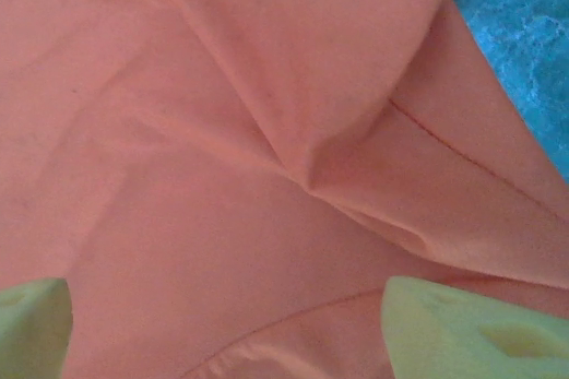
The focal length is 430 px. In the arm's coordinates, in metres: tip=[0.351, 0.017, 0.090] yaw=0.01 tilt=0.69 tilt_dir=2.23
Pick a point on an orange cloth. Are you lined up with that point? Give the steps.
Orange cloth: at (209, 101)
Spot straight below the gripper: (312, 244)
Offset right in the picture ≈ -0.042 m
Offset up in the picture ≈ 0.056 m
Picture right, in the arm's axes = (cos(yaw), sin(yaw)) = (cos(0.01), sin(0.01)) = (1.000, 0.010)
Picture up, in the arm's axes = (-sin(yaw), cos(yaw)) = (-0.010, 1.000)
Move = offset right × picture right + offset up × picture up = -0.042 × (1.000, 0.010) + 0.056 × (-0.010, 1.000) = (-0.043, 0.056) m
Target = tip + move = (0.351, 0.017) + (-0.043, 0.056) = (0.308, 0.073) m
Length of the move = √((-0.043)² + 0.056²) = 0.071 m
Lined up (within 0.02 m)? 0.071 ≥ 0.02, so no
